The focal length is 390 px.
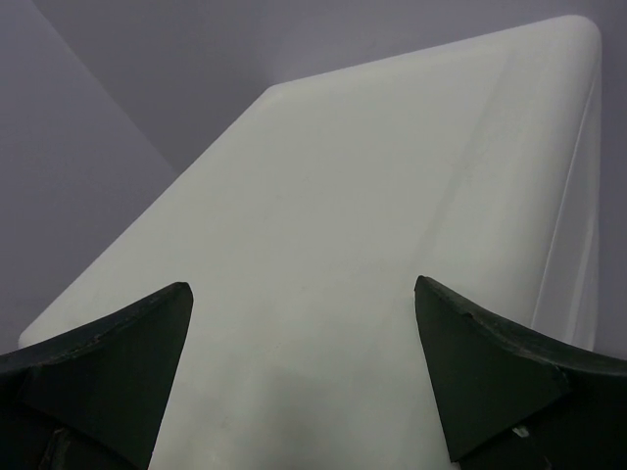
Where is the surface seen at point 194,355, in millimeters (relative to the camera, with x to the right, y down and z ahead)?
(-58, 57, 187)

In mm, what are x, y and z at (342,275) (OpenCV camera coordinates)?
(13, 18, 182)

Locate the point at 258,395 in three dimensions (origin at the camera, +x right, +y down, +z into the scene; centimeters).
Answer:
(-2.3, 6.3, 15.4)

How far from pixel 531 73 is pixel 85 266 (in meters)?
0.680

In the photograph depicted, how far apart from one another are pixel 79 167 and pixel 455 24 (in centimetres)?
58.7

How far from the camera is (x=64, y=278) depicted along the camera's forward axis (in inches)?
24.65

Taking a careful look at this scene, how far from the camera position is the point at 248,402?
0.504 feet

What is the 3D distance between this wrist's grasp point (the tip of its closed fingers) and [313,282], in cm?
3.9

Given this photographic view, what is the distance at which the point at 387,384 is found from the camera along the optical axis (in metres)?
0.134

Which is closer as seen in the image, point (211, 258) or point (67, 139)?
point (211, 258)

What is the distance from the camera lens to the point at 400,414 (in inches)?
4.93

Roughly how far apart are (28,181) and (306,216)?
1.804 feet

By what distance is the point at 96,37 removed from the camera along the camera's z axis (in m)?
0.545

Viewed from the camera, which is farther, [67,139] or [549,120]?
[67,139]

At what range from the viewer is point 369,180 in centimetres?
23.4

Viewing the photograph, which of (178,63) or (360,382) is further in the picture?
(178,63)

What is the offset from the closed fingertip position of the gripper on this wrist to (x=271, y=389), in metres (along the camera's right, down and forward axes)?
(-0.012, 0.041, 0.004)

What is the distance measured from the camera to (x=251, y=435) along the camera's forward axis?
142 millimetres

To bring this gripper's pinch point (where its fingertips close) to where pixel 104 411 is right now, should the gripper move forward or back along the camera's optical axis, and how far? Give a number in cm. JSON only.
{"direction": "back", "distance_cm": 6.0}

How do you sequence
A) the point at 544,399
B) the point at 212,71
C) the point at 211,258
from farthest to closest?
the point at 212,71 > the point at 211,258 > the point at 544,399

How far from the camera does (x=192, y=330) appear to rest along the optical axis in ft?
0.659

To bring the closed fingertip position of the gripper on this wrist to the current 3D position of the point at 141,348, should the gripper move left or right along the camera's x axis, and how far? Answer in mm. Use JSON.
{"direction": "left", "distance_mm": 43}

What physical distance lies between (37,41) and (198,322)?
23.39 inches

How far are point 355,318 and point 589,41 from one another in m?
0.257

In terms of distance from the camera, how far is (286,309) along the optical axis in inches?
7.16

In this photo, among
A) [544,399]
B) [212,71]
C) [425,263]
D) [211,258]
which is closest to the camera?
[544,399]

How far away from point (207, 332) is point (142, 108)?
56.1 centimetres
